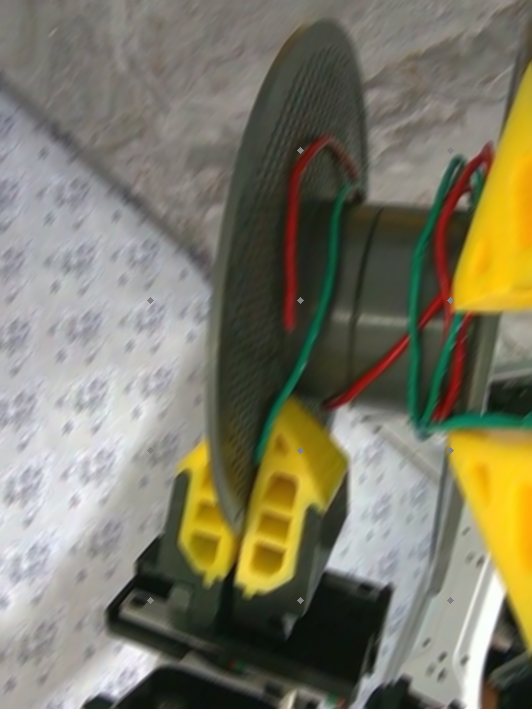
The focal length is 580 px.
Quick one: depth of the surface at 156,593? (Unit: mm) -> 228
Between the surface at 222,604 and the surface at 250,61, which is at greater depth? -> surface at 250,61
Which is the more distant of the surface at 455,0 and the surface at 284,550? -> surface at 455,0
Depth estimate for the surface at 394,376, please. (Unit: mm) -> 200
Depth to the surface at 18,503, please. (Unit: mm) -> 651
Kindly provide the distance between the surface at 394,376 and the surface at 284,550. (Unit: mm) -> 70
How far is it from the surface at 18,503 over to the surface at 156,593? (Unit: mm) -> 491
